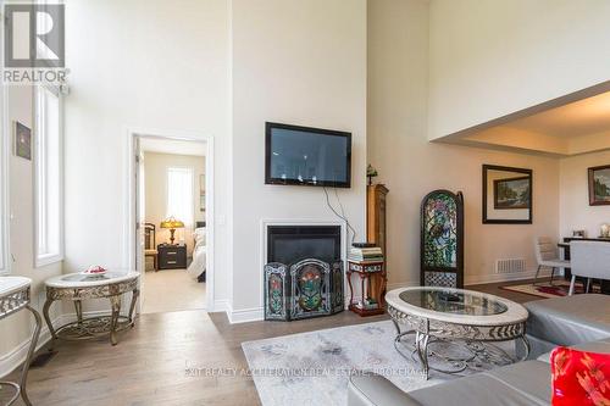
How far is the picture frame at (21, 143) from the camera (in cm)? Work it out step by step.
Opposite edges: (23, 124), (23, 158)
Physical size ≈ 26.7 cm
Apparent size = 158 − 124 = 34 px
Focal length ≈ 290 px
Distance = focal length × physical size / apparent size = 290 × 26.7 / 34 = 227.7 cm
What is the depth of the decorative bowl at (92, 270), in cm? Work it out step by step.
Opposite edges: (82, 272), (107, 270)
Physical size ≈ 22.8 cm
Apparent size = √((107 − 82)² + (272 − 270)²) = 25 px
Distance = focal length × physical size / apparent size = 290 × 22.8 / 25 = 264.5 cm
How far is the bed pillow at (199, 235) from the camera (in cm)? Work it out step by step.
Opposite edges: (201, 227), (201, 245)
Physical size ≈ 35.6 cm
Apparent size = 245 − 227 = 18 px
Distance = focal length × physical size / apparent size = 290 × 35.6 / 18 = 573.6 cm
